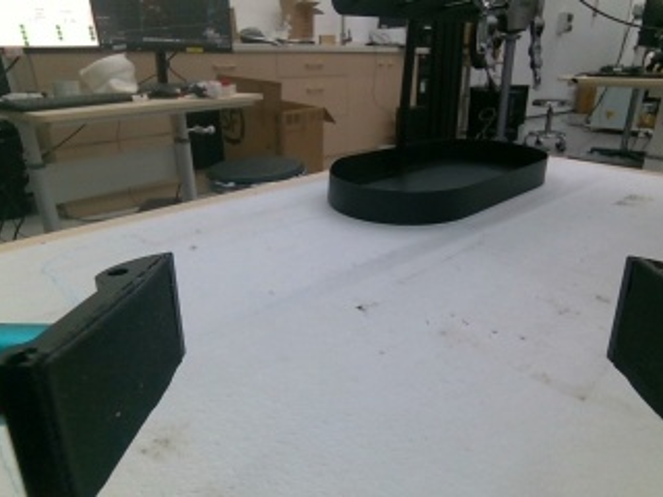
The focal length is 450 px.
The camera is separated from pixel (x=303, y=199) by 45.5 centimeters.
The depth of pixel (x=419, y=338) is 22.9 centimeters.
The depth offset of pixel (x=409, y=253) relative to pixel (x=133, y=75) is -129.9 centimeters.
